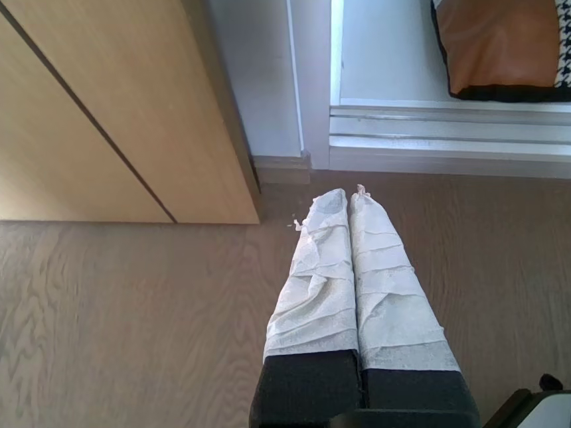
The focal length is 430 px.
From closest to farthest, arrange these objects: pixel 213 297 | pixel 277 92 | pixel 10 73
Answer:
pixel 10 73
pixel 277 92
pixel 213 297

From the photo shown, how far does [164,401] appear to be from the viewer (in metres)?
0.670

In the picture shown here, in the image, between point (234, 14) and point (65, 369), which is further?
point (65, 369)

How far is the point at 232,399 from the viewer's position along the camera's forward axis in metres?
0.666

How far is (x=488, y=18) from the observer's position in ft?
2.307

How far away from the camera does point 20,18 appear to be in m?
0.381

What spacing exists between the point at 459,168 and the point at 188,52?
570 mm

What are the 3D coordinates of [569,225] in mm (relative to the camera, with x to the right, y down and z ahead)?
(506, 20, 754)

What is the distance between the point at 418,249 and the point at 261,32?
1.470ft

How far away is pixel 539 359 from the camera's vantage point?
665 millimetres

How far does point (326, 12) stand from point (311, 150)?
0.294m

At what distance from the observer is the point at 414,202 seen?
0.794 meters

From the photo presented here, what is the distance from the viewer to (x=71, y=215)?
2.553 ft

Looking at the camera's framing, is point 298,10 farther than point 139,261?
No

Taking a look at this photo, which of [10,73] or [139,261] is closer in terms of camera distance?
[10,73]

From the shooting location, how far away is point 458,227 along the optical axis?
2.515 ft

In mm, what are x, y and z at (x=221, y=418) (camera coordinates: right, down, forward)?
(-98, 311, 655)

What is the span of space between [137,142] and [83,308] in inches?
13.90

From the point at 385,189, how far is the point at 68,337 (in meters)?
0.605

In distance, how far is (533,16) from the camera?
691mm

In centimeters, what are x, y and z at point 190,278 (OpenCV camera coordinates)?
(-16.3, 11.1, 75.4)

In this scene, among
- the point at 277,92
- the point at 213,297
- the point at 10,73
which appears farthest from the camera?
the point at 213,297

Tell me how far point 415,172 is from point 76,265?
2.097 feet
